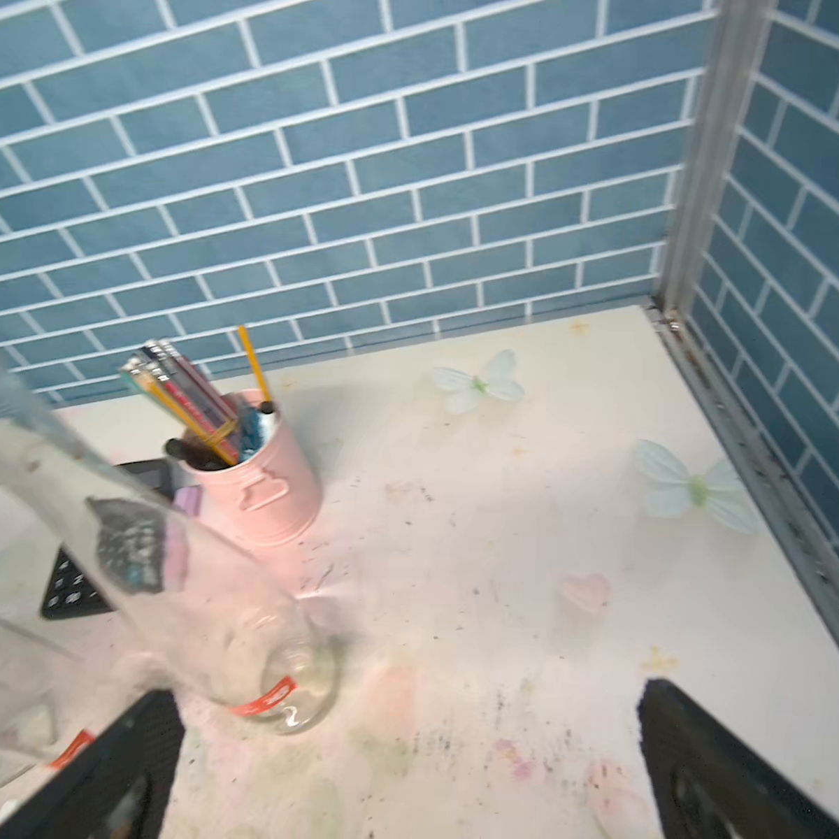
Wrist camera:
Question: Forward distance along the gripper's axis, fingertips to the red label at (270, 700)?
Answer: ~137 mm.

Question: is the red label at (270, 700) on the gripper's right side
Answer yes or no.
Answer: No.

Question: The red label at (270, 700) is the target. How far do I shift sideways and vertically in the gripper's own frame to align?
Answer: Left by 82 mm, down by 190 mm.

